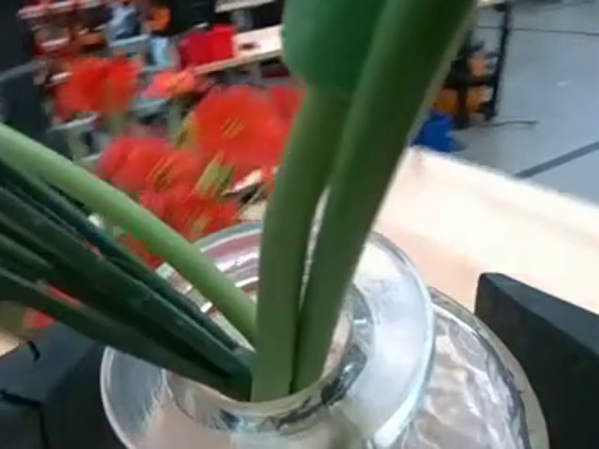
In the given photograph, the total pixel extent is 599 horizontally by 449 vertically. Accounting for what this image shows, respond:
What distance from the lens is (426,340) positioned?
0.274 feet

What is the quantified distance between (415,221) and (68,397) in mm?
355

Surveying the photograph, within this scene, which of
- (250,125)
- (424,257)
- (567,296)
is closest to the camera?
(250,125)

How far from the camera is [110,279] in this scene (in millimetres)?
67

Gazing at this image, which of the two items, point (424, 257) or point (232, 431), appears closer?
point (232, 431)

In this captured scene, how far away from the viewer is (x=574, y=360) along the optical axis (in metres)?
0.080

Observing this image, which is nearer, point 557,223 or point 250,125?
point 250,125

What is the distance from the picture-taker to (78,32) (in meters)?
2.062

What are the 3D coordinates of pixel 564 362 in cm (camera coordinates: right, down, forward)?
(3.8, 2.0, 8.2)

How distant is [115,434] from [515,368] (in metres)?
0.062

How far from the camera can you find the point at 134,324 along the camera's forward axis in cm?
7.1

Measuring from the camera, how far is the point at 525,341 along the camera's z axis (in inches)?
3.61

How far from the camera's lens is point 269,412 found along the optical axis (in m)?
0.079

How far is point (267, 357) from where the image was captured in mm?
78

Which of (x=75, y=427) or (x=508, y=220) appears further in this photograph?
(x=508, y=220)

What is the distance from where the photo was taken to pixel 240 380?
8.1cm

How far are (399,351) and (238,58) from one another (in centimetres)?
238.1

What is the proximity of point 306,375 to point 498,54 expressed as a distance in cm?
368.6

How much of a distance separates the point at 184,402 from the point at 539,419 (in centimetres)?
5.4

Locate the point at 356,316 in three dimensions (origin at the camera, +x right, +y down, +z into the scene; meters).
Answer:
(0.009, 0.014, 0.086)

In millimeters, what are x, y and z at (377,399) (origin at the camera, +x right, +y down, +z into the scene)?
(11, 25, 79)

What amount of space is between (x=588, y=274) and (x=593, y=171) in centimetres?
264.2

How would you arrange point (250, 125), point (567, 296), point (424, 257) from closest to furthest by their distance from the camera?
point (250, 125)
point (567, 296)
point (424, 257)
